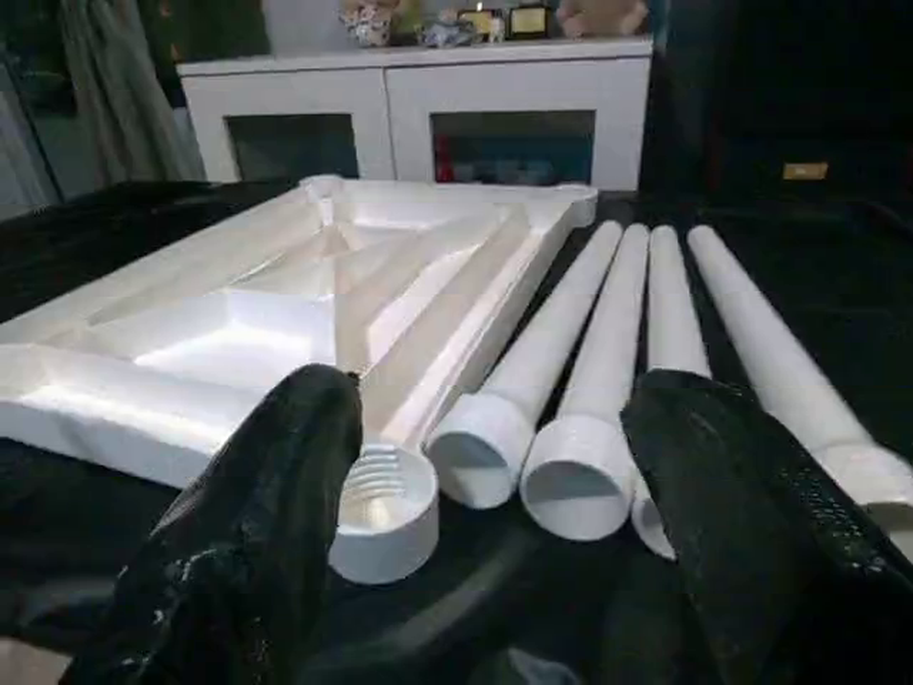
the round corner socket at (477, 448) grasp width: 4.7 cm.
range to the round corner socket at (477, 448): 29.0 cm.
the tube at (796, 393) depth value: 29.2 cm.
